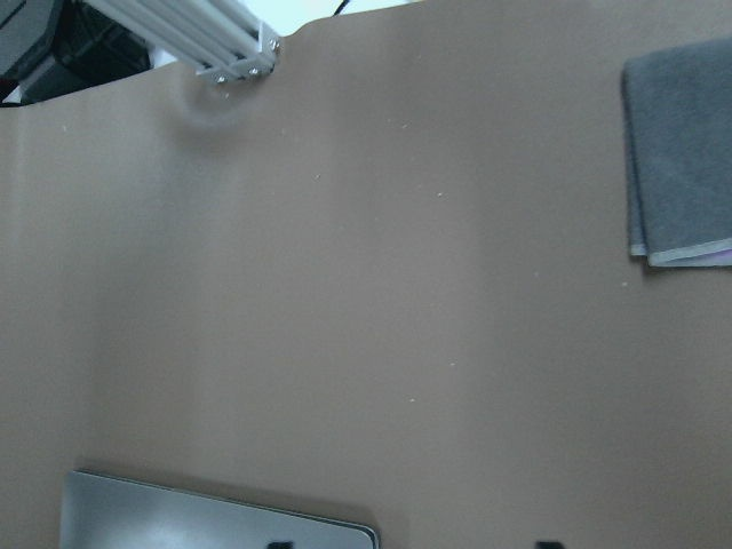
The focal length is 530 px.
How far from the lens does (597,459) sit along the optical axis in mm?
303

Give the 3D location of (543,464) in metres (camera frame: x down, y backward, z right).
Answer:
(0.114, -0.315, 0.105)

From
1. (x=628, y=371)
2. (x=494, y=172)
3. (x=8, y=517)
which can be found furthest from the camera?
(x=8, y=517)

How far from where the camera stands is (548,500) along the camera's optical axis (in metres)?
0.312

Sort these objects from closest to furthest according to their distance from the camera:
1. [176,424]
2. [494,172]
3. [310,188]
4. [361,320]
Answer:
[494,172] < [361,320] < [310,188] < [176,424]

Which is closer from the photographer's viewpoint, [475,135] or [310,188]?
[475,135]

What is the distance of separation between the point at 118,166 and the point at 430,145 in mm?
309

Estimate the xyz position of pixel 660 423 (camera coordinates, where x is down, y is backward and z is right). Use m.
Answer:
(0.083, -0.291, 0.162)

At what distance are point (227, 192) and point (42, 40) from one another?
310 mm

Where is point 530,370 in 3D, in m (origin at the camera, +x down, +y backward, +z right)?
(0.059, -0.323, 0.099)

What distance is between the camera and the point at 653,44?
311mm

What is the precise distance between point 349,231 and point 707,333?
0.230 m

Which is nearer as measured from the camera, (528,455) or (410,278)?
(528,455)

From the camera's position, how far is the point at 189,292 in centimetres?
44.6

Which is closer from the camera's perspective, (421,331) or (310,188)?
(421,331)

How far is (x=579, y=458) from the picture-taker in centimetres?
30.7

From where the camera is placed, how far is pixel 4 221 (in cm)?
56.8

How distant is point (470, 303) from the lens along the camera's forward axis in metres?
0.343

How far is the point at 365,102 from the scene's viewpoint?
391 millimetres

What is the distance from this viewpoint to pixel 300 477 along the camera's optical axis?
384 millimetres

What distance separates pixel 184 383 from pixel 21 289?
9.58 inches

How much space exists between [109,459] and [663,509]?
1.415 feet

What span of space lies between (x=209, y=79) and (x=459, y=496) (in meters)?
0.374
